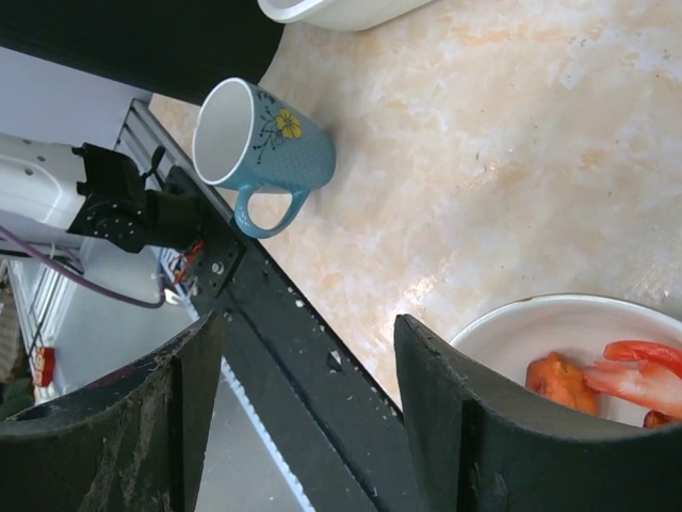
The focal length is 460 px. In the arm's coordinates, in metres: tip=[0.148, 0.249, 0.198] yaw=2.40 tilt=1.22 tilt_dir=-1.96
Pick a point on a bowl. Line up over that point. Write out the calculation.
Bowl: at (569, 324)
Going straight down, the gripper lands at: (470, 336)
Error right in the picture ≈ 0.039 m
Error up in the picture ≈ 0.005 m
Picture right, in the arm's axes = (cos(yaw), sin(yaw)) = (cos(2.40), sin(2.40)) = (-0.737, 0.675)
Picture up, in the arm's axes = (-sin(yaw), cos(yaw)) = (-0.675, -0.737)
Move = error right × picture right + error up × picture up = 0.039 × (-0.737, 0.675) + 0.005 × (-0.675, -0.737) = (-0.032, 0.023) m
Target = tip + move = (0.148, 0.249) + (-0.032, 0.023) = (0.116, 0.272) m
Distance to move = √((-0.032)² + 0.023²) = 0.039 m
Lined up before moving (within 0.02 m)? 0.039 ≥ 0.02, so no
